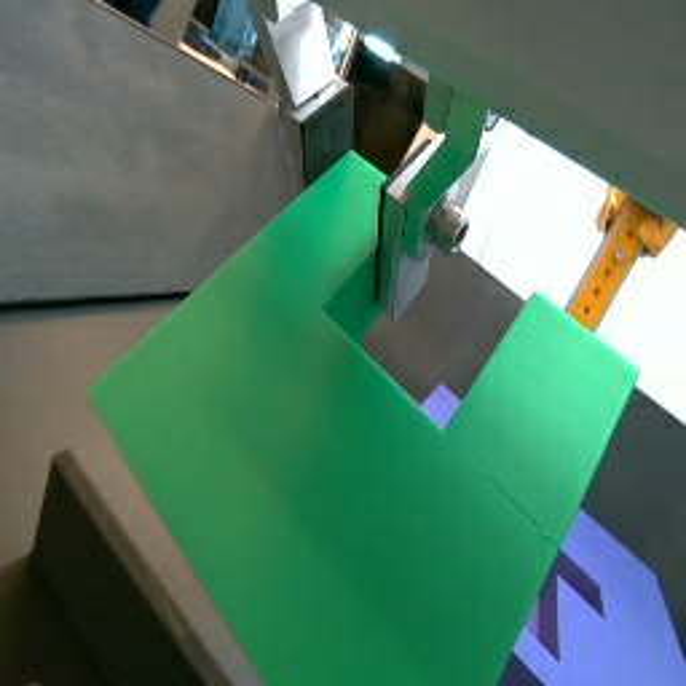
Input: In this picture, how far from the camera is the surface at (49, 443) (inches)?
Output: Approximately 9.0 inches
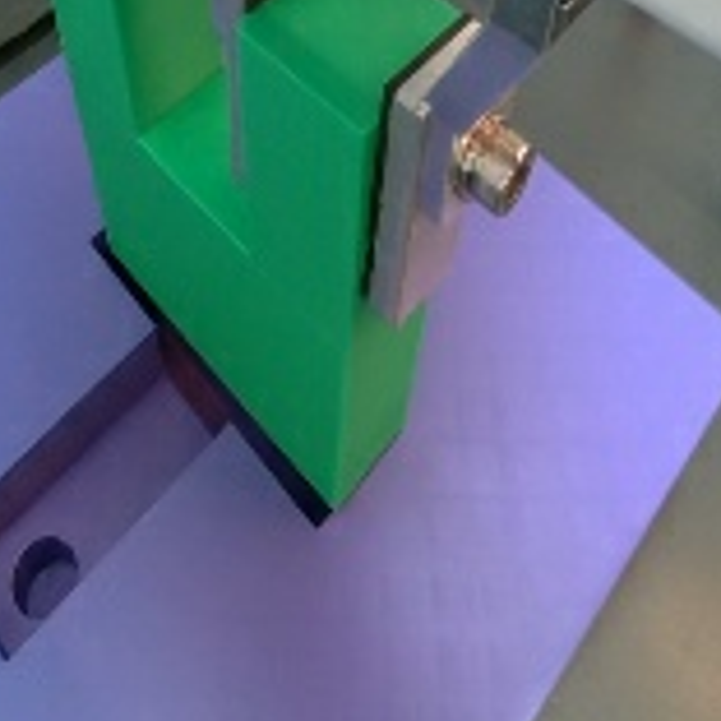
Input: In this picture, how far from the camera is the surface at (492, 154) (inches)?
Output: Approximately 4.5 inches
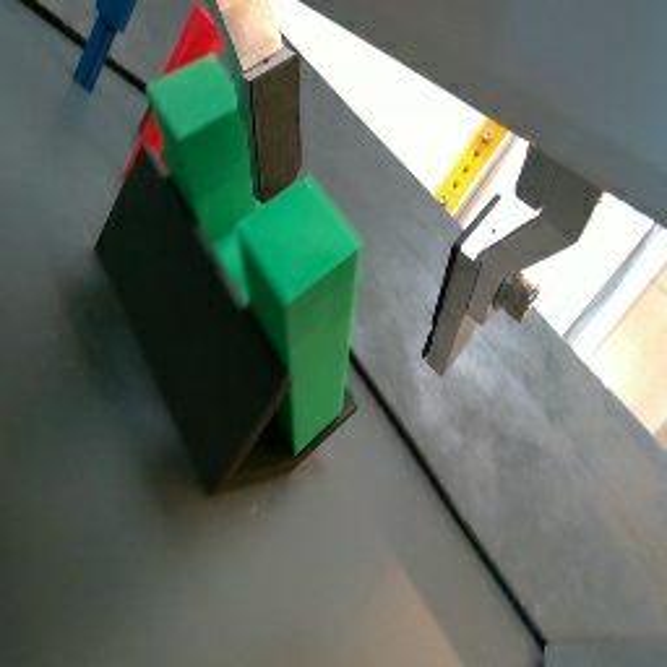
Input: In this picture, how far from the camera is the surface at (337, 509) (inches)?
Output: Approximately 8.6 inches
